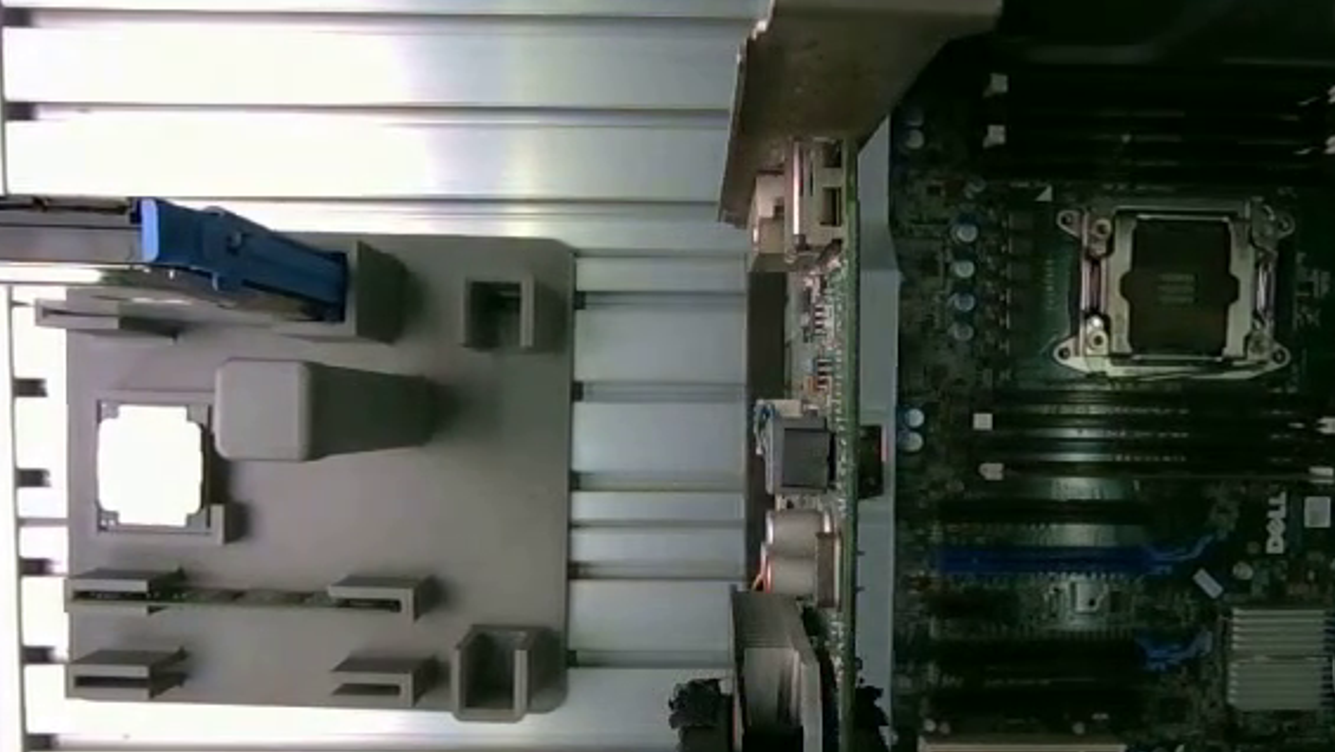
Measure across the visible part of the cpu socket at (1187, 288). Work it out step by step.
Real size ~ 8.1 cm
Edges: (1080, 288), (1272, 288)
Apparent size = 1272 - 1080 = 192 px
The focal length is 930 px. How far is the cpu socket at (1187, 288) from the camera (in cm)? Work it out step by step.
Depth = focal length * real size / apparent size = 930 * 8.1 / 192 = 39.2 cm
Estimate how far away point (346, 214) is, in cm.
40.4
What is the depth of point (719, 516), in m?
0.410
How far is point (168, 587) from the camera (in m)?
0.394
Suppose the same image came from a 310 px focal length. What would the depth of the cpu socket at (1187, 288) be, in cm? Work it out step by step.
Depth = focal length * real size / apparent size = 310 * 8.1 / 192 = 13.1 cm
